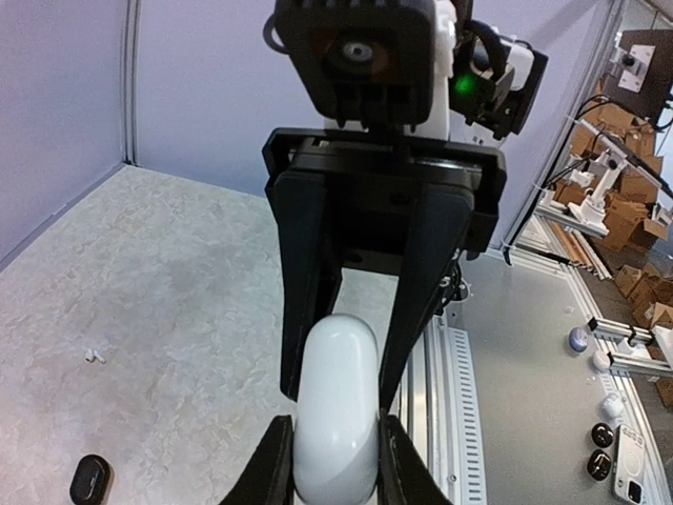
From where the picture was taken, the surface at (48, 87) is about 48.5 centimeters away.
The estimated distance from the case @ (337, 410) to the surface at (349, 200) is 7.8 centimeters.
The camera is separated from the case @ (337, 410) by 8.6 centimeters.
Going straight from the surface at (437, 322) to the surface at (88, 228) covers 68.5 centimeters.
